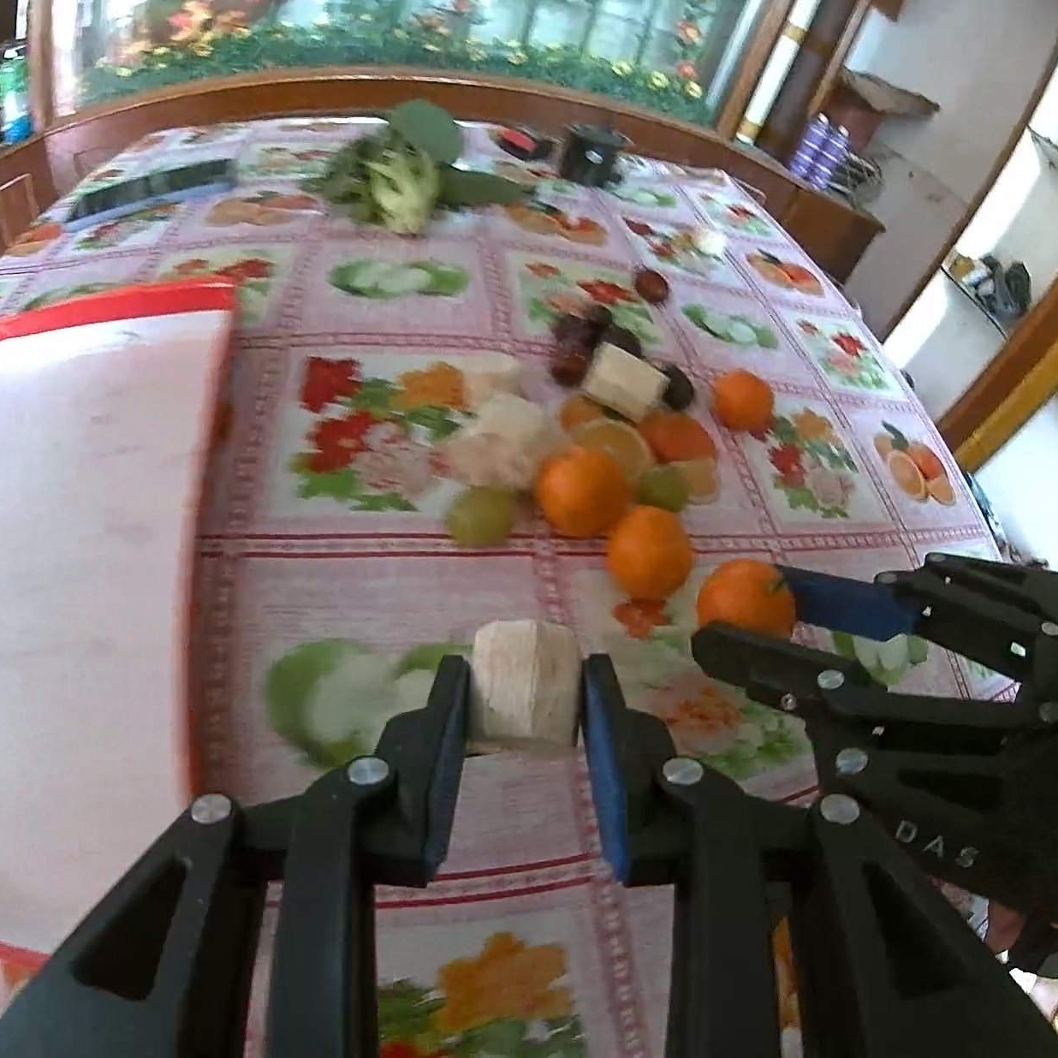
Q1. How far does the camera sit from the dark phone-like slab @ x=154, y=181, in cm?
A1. 30.5 centimetres

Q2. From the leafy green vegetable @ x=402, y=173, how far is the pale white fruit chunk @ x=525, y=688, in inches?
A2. 14.3 inches

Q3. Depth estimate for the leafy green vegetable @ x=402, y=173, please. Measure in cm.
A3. 30.5 centimetres

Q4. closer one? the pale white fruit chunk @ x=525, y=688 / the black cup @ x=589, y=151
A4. The pale white fruit chunk

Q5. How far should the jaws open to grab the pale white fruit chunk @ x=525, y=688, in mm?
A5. 24 millimetres

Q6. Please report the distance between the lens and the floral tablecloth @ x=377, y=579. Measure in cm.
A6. 18.4 centimetres

